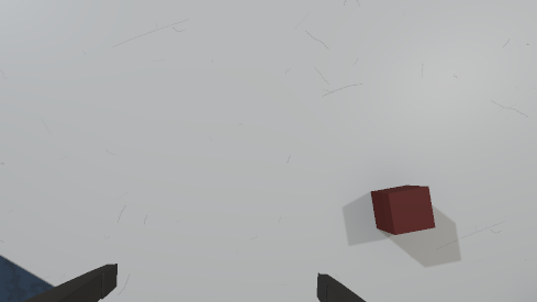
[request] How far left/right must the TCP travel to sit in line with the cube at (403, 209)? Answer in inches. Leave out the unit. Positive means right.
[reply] +5.0
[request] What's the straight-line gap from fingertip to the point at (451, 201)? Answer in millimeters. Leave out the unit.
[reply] 225
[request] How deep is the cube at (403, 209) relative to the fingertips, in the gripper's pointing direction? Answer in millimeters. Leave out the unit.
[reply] 96
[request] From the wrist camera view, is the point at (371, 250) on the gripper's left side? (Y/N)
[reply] N
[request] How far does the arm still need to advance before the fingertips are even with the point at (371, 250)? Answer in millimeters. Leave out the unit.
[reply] 125
